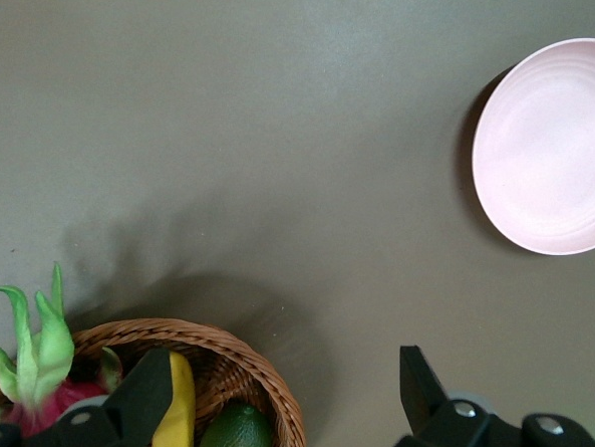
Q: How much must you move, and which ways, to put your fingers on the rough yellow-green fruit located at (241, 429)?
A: Should be 4.6 centimetres to the left, 13.8 centimetres down and 14.3 centimetres forward.
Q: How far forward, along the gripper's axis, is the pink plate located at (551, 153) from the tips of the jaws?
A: 21.7 centimetres along the approach axis.
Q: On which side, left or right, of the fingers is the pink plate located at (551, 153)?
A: Right for the pink plate located at (551, 153).
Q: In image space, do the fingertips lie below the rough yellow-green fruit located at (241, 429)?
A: No.
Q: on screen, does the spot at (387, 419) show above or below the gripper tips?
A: The spot at (387, 419) appears below the gripper tips in the photo.
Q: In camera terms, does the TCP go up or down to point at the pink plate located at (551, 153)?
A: Nudge it up.
